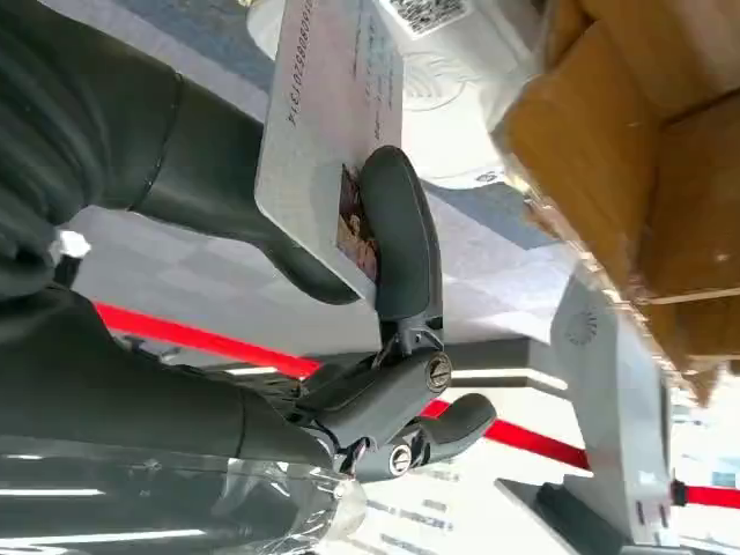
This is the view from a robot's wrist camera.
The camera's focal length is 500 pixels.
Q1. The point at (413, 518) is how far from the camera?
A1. roughly 346.7 centimeters

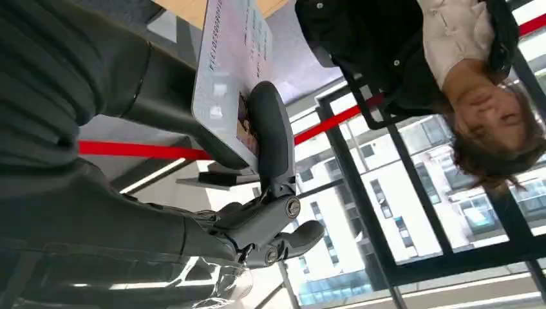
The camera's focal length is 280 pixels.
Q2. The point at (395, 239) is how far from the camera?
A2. roughly 328.6 centimeters

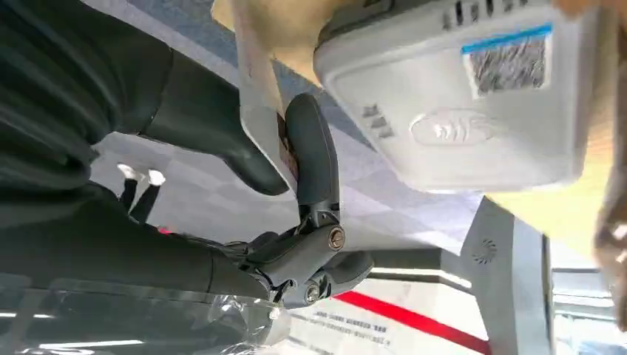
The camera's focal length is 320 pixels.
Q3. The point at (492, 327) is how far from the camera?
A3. roughly 103.5 centimeters

